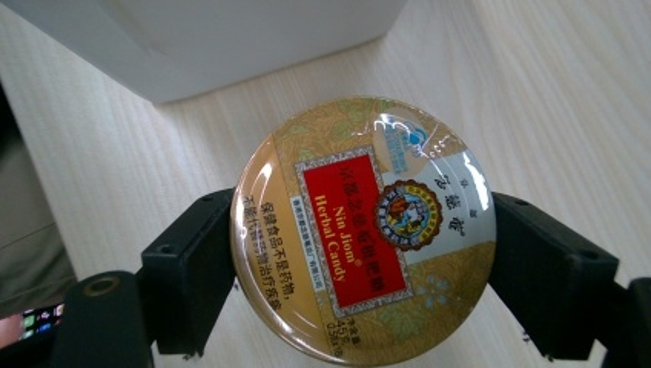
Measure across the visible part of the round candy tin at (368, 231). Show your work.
Real span ≈ 6.7 cm
Edge pixels: (232, 231), (495, 231)
Span in the image = 495 - 232 = 263 px
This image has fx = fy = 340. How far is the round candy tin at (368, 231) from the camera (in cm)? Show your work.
Distance from the camera = focal length × real span / span in the image = 340 × 6.7 / 263 = 8.7 cm
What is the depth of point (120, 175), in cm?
19.5
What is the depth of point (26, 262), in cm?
25.3
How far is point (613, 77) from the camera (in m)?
0.23
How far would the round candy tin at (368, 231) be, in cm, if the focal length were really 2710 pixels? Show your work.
Distance from the camera = focal length × real span / span in the image = 2710 × 6.7 / 263 = 69.0 cm
